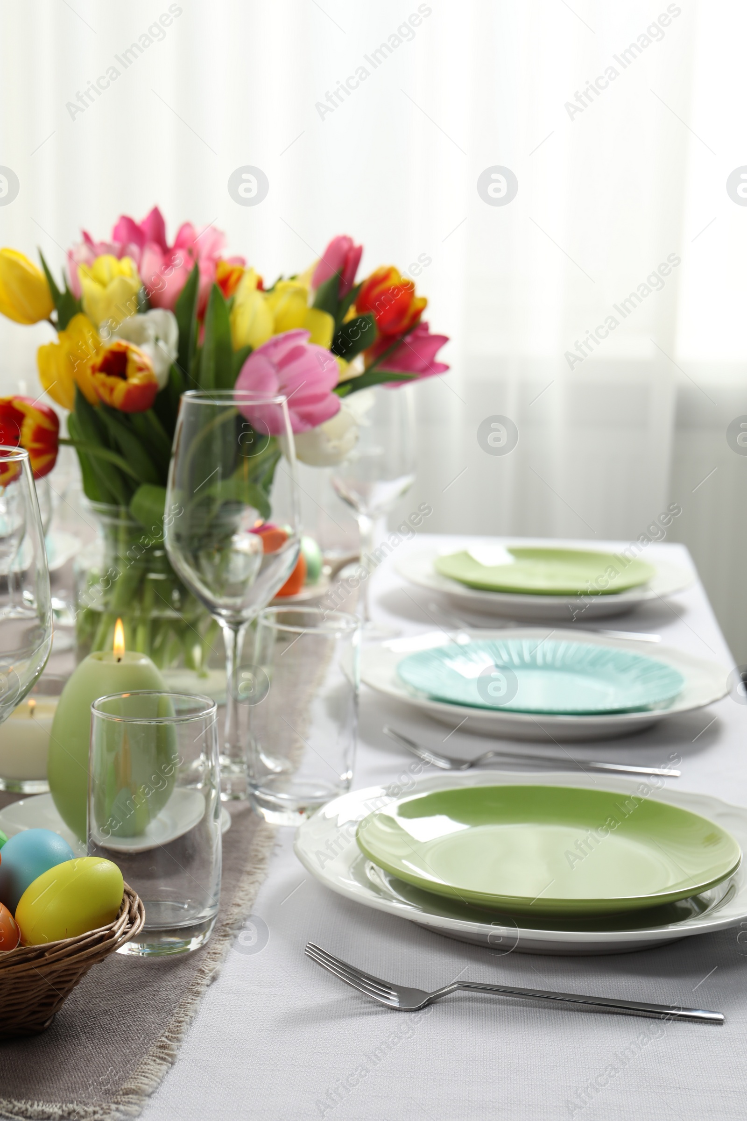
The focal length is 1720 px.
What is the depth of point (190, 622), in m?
1.156
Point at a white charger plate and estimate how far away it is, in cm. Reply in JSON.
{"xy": [535, 724], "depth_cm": 114.6}
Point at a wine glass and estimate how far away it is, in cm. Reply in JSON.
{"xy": [231, 525], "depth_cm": 105.4}
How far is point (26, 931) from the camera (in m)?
0.810
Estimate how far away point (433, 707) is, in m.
1.151
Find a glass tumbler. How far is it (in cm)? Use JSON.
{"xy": [158, 811], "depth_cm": 85.8}
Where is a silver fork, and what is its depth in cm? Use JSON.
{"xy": [422, 999], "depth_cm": 83.2}
